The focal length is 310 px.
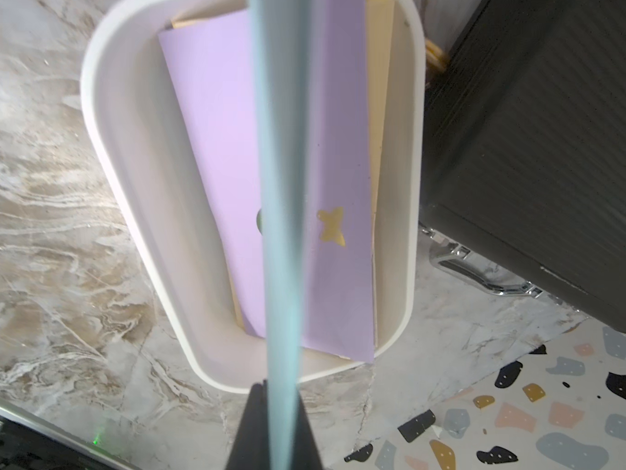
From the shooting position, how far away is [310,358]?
247 mm

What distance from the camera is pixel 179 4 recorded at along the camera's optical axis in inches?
4.93

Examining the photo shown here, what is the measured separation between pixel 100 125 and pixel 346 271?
5.98 inches

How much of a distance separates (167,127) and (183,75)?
0.143ft

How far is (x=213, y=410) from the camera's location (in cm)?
33.3

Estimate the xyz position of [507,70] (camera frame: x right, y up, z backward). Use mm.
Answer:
(103, 82, -177)

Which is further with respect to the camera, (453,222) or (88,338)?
(88,338)

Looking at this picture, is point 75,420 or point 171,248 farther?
point 75,420

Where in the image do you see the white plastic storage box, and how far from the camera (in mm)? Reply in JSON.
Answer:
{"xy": [108, 139], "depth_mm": 134}

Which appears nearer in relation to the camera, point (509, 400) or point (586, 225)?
point (586, 225)

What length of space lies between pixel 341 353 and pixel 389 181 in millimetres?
122

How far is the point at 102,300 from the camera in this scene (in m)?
0.238

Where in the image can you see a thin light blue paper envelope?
[279,188]

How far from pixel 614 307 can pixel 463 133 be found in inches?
9.36

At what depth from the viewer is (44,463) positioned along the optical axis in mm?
291

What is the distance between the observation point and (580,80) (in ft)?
0.612

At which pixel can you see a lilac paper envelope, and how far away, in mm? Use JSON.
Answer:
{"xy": [218, 139], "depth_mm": 175}

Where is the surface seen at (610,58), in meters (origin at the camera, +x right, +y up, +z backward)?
(0.158, 0.089, -0.185)

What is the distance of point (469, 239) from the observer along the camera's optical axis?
0.731 ft

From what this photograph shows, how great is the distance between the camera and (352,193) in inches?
6.79
